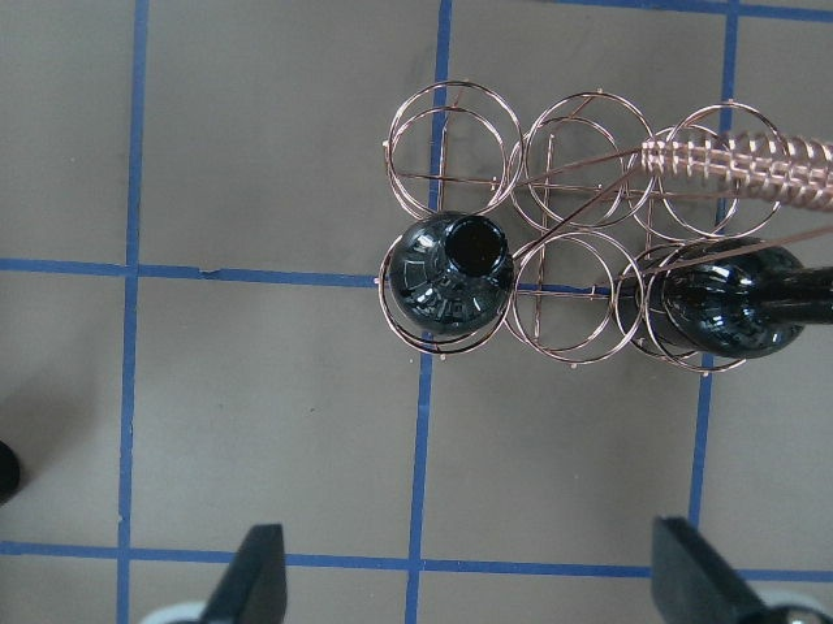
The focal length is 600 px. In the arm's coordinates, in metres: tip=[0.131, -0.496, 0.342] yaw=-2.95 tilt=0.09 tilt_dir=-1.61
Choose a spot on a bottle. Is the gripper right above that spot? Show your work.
Bottle: at (452, 269)
Where the gripper would land: (427, 378)
Error right in the picture ≈ 0.003 m
Error up in the picture ≈ 0.076 m
Picture right, in the arm's axes = (cos(yaw), sin(yaw)) = (cos(-2.95), sin(-2.95)) = (-0.982, -0.190)
Picture up, in the arm's axes = (-sin(yaw), cos(yaw)) = (0.190, -0.982)
Move = error right × picture right + error up × picture up = 0.003 × (-0.982, -0.190) + 0.076 × (0.190, -0.982) = (0.011, -0.075) m
New position = tip + move = (0.131, -0.496) + (0.011, -0.075) = (0.142, -0.571) m
Distance to move = √(0.011² + (-0.075)²) = 0.076 m
Lined up (within 0.02 m)? 0.076 ≥ 0.02, so no
